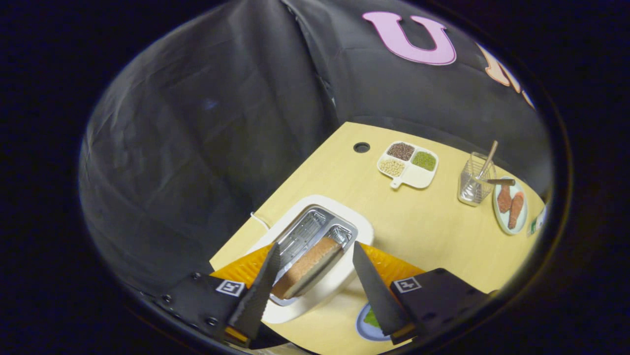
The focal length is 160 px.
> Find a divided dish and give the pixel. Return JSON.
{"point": [408, 165]}
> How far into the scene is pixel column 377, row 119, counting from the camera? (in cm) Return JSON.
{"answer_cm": 64.9}
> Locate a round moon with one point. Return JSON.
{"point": null}
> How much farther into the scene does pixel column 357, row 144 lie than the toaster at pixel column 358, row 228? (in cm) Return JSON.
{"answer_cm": 37.0}
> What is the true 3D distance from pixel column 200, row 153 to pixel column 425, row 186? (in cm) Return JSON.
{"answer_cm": 67.1}
